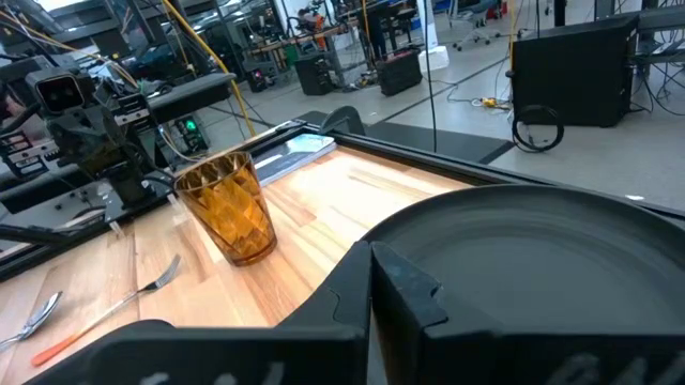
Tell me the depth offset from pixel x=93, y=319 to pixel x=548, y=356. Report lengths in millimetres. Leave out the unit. -368
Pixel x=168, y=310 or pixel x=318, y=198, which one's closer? pixel x=168, y=310
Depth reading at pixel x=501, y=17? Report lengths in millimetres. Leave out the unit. 5515
